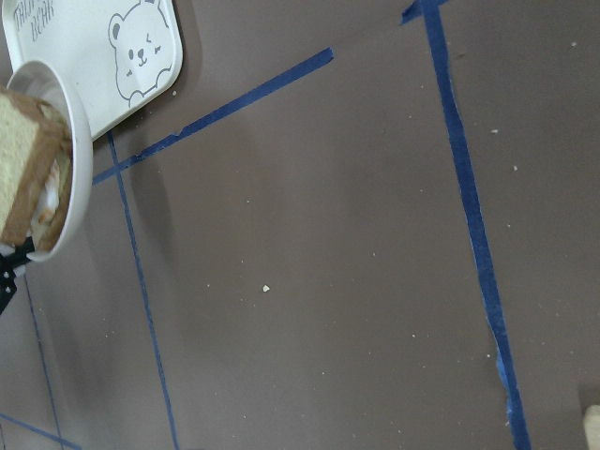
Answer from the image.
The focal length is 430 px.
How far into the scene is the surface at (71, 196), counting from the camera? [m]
Around 0.386 m
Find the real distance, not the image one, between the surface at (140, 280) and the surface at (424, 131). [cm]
Around 38.4 cm
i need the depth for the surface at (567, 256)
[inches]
Around 9.1 in
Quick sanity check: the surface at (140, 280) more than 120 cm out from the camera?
No
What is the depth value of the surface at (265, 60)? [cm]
Around 34.4 cm
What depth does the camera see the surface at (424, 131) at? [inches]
Around 10.6 in
